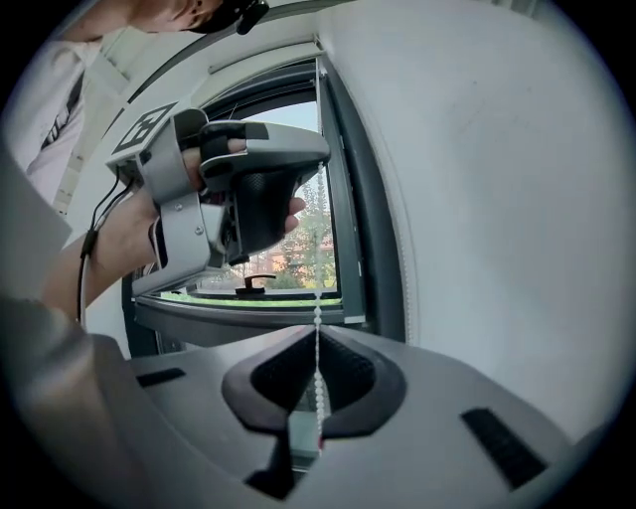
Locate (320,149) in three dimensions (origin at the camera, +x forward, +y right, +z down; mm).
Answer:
(111, 1, -86)

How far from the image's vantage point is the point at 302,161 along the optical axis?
11.0cm

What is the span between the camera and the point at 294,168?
0.377 feet

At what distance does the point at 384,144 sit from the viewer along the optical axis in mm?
182

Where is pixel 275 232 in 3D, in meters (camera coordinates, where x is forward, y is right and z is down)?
(0.137, -0.041, -0.019)

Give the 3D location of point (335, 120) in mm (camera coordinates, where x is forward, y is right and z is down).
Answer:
(300, 39, -325)

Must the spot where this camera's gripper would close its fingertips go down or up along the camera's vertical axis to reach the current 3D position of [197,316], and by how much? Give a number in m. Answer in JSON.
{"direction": "down", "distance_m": 0.084}

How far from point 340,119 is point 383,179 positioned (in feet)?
0.694

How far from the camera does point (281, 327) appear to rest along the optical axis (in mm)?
230

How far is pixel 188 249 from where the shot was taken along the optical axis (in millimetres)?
75

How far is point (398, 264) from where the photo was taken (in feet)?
0.618

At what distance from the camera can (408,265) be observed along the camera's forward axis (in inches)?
6.52

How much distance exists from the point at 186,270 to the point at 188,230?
0.025m

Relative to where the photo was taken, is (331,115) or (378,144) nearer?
(378,144)

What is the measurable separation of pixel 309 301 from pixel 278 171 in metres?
0.414

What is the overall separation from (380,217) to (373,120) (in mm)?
168

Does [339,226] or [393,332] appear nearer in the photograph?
[393,332]

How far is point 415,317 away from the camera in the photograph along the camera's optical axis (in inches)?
5.86

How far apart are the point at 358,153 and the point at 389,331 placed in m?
0.283

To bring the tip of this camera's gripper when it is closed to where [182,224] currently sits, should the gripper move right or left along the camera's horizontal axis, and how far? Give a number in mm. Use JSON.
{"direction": "left", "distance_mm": 79}

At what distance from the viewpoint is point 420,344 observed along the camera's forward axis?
136 mm

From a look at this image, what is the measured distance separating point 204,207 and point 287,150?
0.232 ft

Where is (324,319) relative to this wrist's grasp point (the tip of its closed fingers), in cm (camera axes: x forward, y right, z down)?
(11.6, 1.5, 5.2)

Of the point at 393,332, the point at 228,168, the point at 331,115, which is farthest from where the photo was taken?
the point at 331,115

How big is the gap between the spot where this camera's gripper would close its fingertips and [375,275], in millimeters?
126

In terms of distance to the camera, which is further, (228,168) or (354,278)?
(354,278)

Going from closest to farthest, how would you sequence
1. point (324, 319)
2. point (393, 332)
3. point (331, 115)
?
point (393, 332) → point (324, 319) → point (331, 115)
